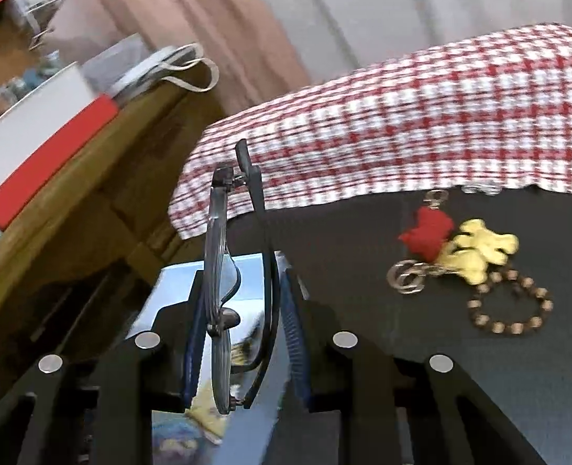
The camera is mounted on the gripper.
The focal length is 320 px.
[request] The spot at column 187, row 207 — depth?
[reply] It's about 18.5in away.
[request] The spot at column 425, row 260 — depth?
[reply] It's about 11.2in away.
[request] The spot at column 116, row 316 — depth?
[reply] It's about 19.5in away.
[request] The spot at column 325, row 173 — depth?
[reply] It's about 15.6in away.
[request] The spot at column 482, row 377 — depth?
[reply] It's about 7.4in away.
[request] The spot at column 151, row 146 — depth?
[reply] It's about 20.9in away.
